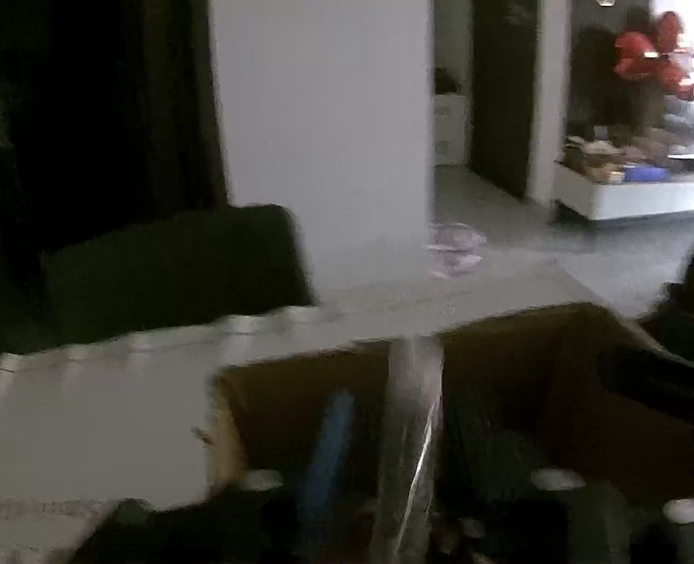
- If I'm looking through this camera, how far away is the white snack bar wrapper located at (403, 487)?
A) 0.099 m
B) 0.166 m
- A
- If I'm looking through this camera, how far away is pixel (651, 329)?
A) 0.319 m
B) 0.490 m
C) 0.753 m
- B
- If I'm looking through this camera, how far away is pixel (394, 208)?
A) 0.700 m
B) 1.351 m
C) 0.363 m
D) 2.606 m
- B
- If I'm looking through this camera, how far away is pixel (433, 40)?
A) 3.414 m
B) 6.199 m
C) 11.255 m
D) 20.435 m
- A
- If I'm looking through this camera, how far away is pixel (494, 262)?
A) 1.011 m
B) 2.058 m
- B
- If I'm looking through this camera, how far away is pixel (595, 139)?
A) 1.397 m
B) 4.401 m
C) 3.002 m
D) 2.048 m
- D
